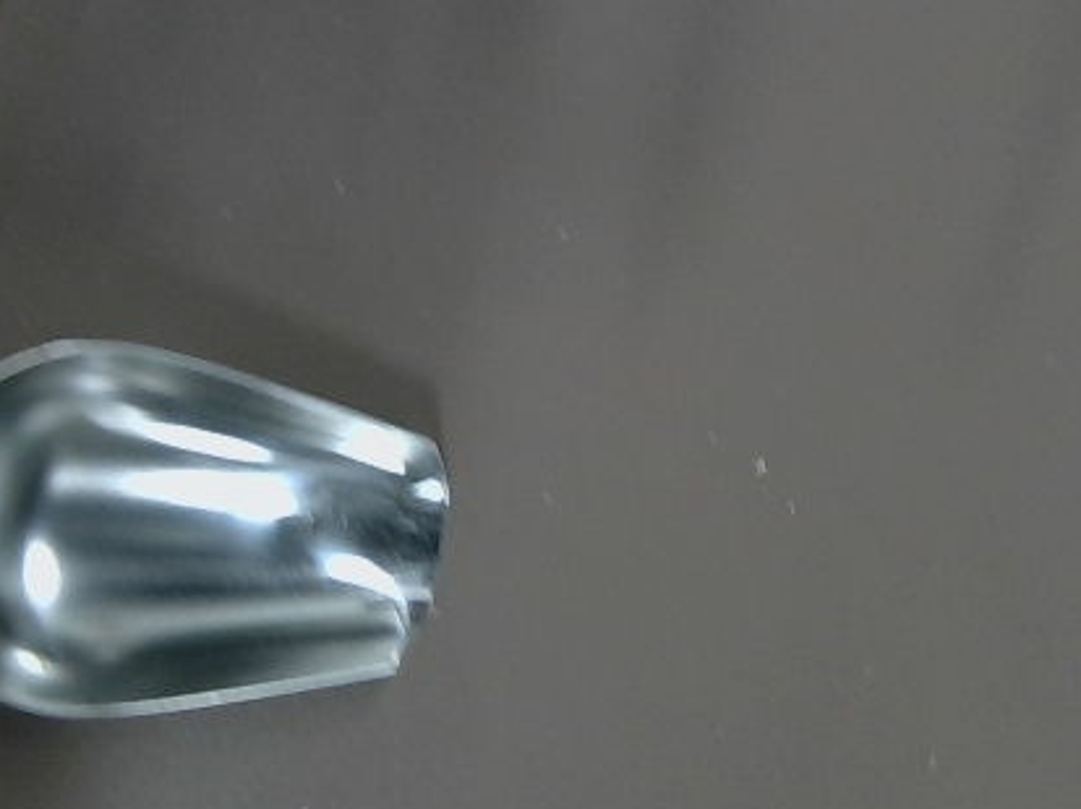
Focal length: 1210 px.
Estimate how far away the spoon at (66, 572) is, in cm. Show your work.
Actual size ≈ 9.9 cm
Opposite edges: (66, 343), (66, 716)
Size in the image = 716 − 343 = 373 px
Distance = focal length × actual size / size in the image = 1210 × 9.9 / 373 = 32.1 cm
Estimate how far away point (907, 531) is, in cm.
40.2
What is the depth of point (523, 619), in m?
0.376
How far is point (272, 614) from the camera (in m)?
0.346
